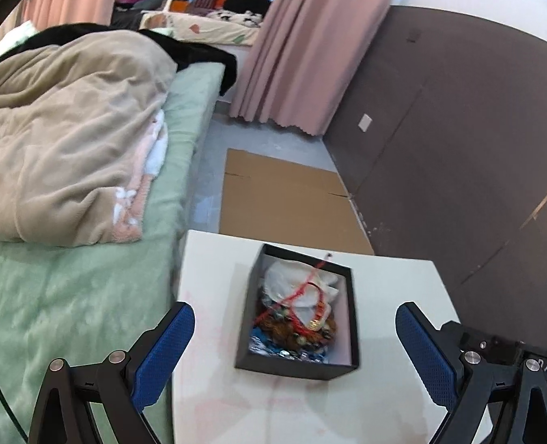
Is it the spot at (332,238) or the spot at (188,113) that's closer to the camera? The spot at (188,113)
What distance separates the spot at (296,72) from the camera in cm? 133.4 cm
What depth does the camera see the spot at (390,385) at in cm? 22.8 cm
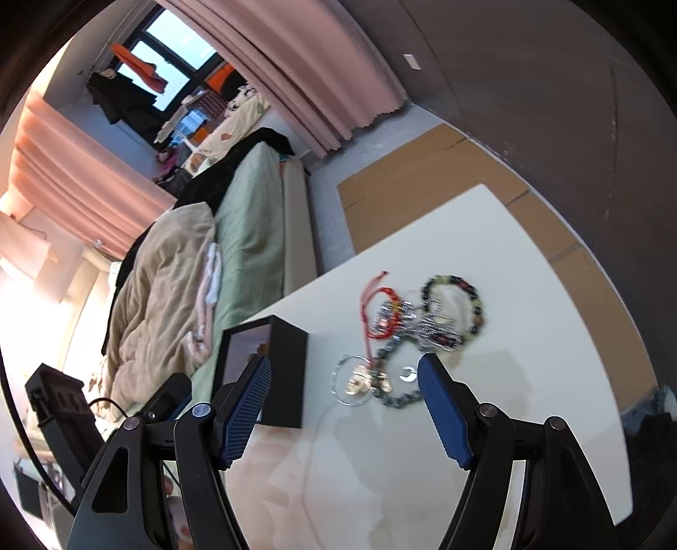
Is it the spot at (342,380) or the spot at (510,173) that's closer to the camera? The spot at (342,380)
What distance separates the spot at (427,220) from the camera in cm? 27.4 cm
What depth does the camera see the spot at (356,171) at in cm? 126.4 cm
